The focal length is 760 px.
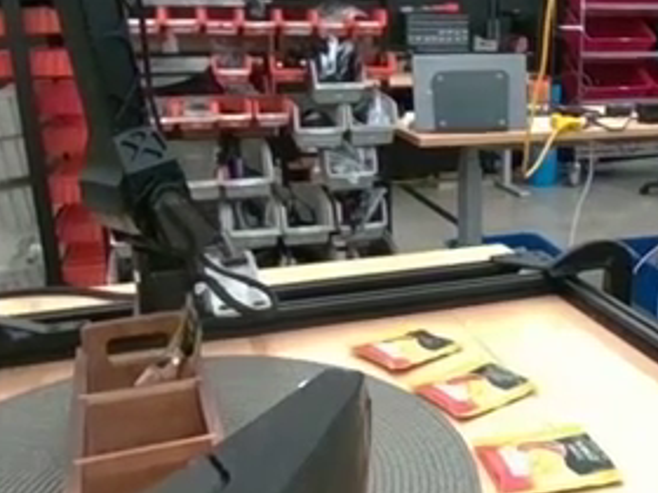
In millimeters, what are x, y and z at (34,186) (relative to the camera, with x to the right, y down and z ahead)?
(-903, -186, 2546)

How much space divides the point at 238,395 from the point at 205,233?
151 millimetres

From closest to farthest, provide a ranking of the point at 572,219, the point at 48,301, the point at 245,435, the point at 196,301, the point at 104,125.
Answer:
the point at 245,435
the point at 104,125
the point at 196,301
the point at 48,301
the point at 572,219

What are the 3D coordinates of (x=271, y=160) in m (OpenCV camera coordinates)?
(-0.156, -0.248, 2.266)

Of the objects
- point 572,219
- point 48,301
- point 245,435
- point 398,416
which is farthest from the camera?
point 572,219

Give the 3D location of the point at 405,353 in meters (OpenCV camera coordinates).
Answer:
(0.064, 0.087, 0.616)

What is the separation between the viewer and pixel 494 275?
772 millimetres

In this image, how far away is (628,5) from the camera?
10.123 ft

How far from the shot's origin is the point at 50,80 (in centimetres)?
248.5

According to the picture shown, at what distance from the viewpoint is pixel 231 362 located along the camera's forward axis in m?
0.632

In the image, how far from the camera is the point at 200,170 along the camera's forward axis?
2215 mm

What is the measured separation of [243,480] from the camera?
0.070m

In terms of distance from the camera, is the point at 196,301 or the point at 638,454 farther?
the point at 196,301

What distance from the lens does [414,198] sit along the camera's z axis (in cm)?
386.8

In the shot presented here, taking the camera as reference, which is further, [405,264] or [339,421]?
[405,264]

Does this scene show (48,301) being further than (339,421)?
Yes

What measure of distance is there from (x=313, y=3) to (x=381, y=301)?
5.416 feet

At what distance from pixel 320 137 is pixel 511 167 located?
8.792ft

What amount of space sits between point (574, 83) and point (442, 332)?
2.743m

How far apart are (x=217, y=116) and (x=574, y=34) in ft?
5.707

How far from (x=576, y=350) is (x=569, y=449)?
6.16 inches

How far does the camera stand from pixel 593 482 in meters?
0.424

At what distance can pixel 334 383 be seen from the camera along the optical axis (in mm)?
95
